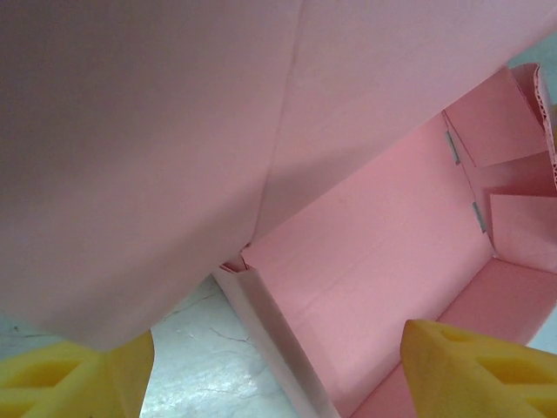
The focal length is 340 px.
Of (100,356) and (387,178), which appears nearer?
(100,356)

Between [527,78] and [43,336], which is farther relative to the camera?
[527,78]

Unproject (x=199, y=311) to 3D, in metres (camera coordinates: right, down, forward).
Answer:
(-0.027, 0.036, 0.123)

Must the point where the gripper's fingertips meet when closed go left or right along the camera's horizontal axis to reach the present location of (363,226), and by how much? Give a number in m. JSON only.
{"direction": "right", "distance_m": 0.039}

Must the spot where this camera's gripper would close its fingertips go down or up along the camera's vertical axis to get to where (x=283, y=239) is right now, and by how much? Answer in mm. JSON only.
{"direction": "up", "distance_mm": 24}

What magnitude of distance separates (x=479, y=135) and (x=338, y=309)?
115 millimetres

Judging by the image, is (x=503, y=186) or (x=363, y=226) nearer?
(x=363, y=226)

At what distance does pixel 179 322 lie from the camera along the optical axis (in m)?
0.119

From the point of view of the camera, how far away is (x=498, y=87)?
6.12 inches

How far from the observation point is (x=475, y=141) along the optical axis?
0.579 feet

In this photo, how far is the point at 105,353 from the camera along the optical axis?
7.2 cm

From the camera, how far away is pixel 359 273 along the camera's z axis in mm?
152

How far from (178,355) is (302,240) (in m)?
0.062

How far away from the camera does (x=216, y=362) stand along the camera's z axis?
126mm

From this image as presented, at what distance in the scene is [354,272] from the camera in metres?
0.150

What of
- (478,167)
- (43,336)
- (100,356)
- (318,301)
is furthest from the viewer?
(478,167)

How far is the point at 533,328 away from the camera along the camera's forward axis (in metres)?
0.161

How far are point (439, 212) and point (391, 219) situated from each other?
0.036 meters

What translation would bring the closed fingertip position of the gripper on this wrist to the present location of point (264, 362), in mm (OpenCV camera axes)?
(-4, 25, 42)

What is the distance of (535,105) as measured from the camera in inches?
5.87

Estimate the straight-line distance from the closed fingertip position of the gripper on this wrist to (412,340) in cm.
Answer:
3.5

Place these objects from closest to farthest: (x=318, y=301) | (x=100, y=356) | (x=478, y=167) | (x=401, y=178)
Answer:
(x=100, y=356) → (x=318, y=301) → (x=401, y=178) → (x=478, y=167)

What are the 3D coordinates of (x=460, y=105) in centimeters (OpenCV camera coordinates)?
(9.5, -5.3, 17.1)

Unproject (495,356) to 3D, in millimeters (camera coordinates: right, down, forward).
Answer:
(46, 30, 70)

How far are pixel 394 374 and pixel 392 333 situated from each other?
0.019 m

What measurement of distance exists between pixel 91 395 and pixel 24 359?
0.058ft

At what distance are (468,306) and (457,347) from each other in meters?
0.127
